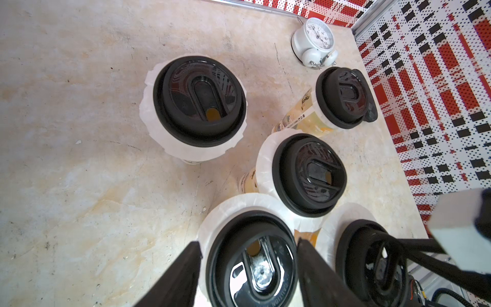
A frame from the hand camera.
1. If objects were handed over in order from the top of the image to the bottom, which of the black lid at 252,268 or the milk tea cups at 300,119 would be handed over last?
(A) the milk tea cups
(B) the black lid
B
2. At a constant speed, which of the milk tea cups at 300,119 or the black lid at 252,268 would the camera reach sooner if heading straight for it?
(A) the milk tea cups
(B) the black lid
B
